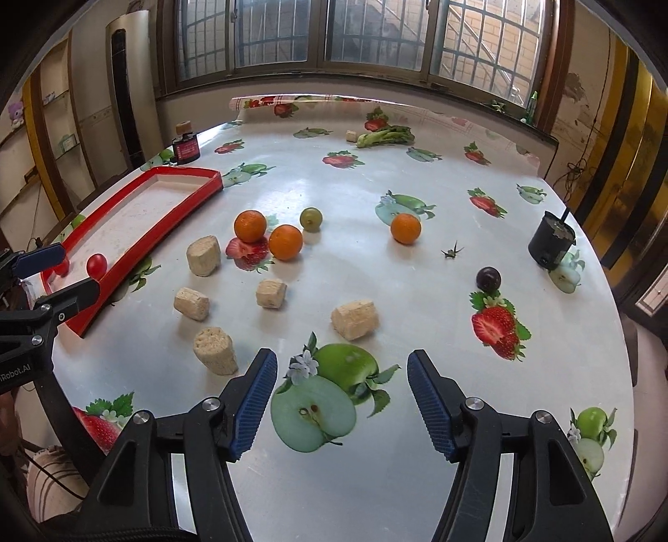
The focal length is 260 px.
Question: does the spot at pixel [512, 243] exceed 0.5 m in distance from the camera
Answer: No

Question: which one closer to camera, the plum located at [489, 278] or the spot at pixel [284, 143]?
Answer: The plum located at [489, 278]

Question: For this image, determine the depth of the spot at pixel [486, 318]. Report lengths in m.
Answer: 0.220 m

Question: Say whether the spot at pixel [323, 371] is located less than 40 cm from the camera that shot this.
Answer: Yes

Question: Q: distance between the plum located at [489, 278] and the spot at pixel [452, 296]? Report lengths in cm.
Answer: 4.5 cm

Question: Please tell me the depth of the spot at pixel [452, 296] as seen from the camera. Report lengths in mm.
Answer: 235 mm

